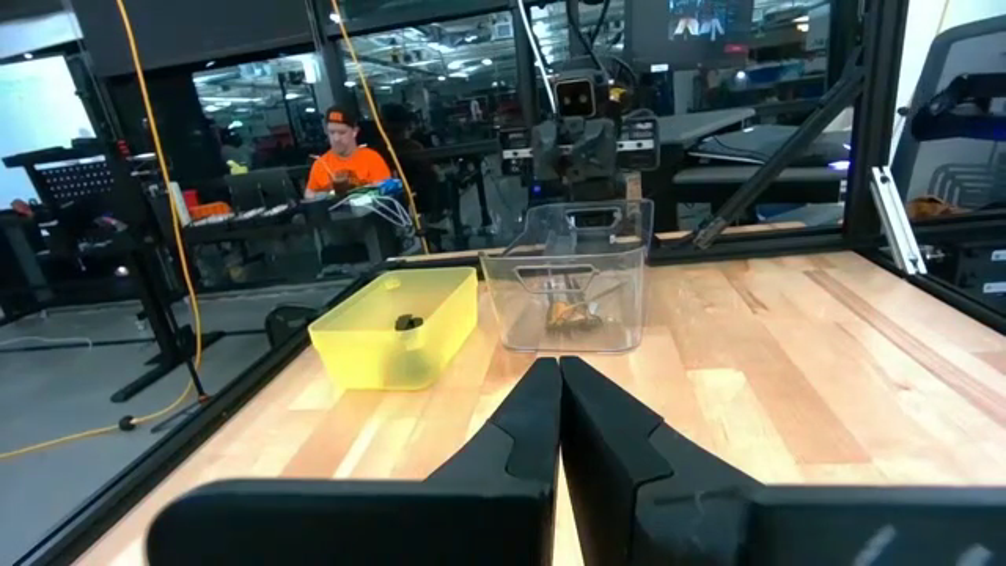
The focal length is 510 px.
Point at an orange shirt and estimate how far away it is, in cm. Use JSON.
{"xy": [365, 170], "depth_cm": 282.0}
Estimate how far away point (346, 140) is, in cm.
282.7
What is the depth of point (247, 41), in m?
3.29
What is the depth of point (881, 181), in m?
0.64
